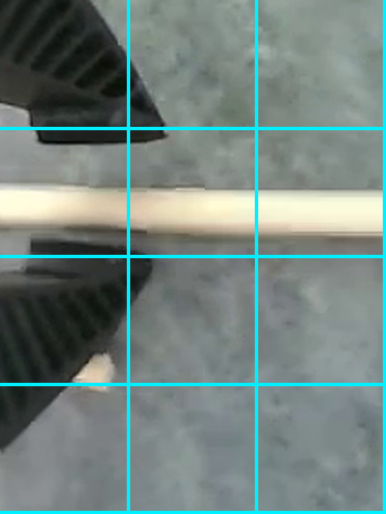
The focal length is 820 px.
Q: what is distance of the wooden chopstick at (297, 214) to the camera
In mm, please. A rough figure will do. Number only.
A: 119
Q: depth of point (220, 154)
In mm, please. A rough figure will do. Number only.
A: 126
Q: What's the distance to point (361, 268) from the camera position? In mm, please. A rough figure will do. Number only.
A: 119
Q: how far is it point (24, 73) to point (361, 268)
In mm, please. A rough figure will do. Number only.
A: 54
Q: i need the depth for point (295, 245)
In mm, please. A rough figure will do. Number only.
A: 122
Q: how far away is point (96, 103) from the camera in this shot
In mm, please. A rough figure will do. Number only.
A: 115
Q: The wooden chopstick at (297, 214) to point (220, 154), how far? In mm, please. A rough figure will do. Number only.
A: 16
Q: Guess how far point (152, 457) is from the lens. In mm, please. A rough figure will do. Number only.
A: 121
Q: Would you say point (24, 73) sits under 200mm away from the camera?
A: yes
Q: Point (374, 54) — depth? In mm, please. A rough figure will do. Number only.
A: 123
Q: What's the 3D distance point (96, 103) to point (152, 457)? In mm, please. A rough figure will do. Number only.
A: 51
